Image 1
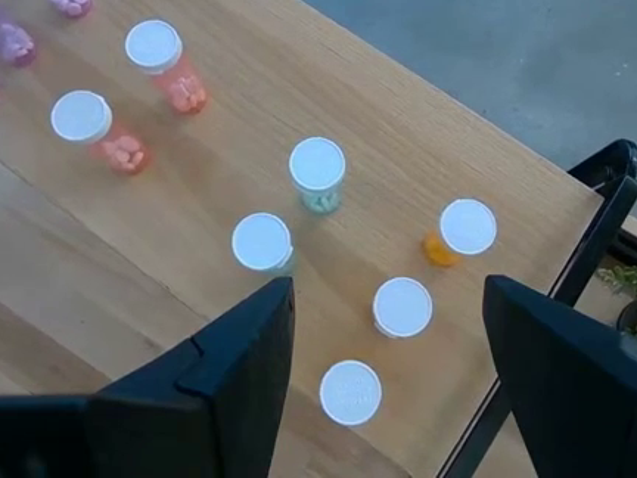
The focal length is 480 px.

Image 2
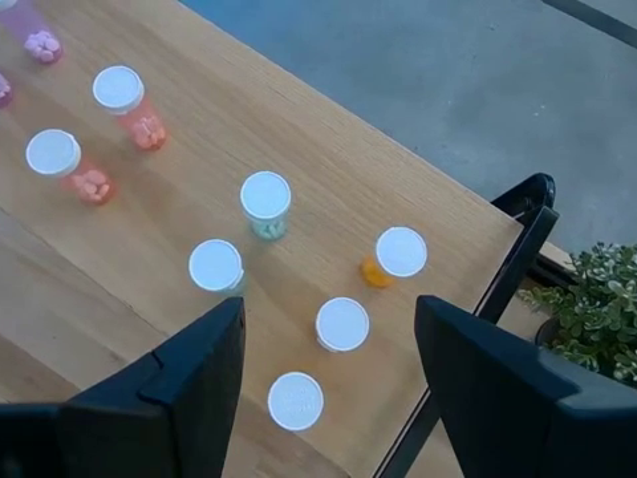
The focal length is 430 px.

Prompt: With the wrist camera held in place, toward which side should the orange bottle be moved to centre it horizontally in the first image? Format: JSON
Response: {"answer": "right"}

